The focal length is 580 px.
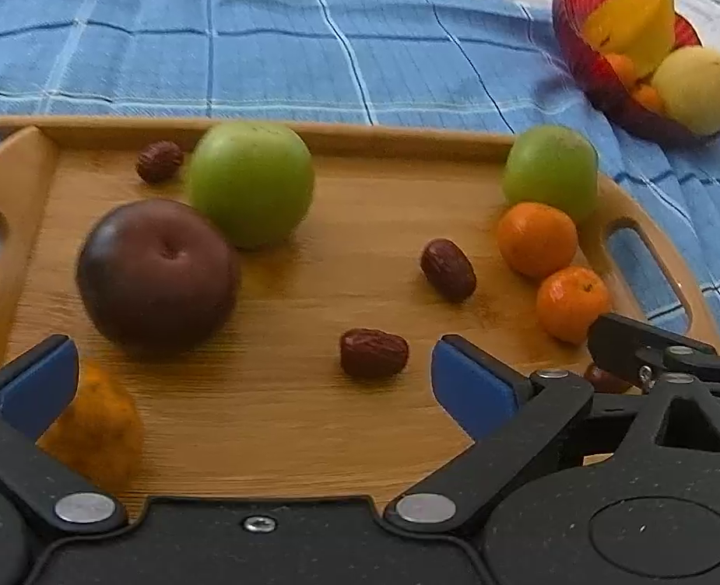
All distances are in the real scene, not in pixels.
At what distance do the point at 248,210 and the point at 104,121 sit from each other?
0.116 metres

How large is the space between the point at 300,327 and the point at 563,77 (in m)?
0.379

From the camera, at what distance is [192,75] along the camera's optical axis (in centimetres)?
37.2

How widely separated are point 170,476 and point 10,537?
15.4cm

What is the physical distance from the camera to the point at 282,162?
250 millimetres

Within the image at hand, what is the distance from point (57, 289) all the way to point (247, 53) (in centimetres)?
25.3

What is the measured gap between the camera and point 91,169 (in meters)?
0.286

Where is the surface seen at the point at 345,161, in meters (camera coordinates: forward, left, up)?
(0.332, 0.008, 0.076)

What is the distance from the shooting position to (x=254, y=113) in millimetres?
358

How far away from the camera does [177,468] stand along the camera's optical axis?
19.9cm

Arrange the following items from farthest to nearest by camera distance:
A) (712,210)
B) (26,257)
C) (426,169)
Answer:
(712,210) > (426,169) > (26,257)

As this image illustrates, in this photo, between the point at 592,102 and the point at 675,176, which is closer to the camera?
the point at 675,176

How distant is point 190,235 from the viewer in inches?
8.32

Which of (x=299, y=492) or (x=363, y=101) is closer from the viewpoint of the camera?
(x=299, y=492)

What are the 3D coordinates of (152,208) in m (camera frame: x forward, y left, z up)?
(0.213, 0.080, 0.032)

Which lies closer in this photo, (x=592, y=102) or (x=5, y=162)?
(x=5, y=162)

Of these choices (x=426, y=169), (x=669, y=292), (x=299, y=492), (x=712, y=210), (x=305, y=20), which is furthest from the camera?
(x=305, y=20)

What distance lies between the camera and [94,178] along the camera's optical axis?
282mm

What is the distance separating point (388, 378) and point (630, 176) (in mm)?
265

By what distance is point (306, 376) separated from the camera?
0.238 m

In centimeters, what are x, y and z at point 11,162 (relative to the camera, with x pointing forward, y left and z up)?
(24.9, 17.4, 6.1)

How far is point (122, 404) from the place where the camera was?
0.166 meters

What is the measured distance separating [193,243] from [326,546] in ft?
0.554
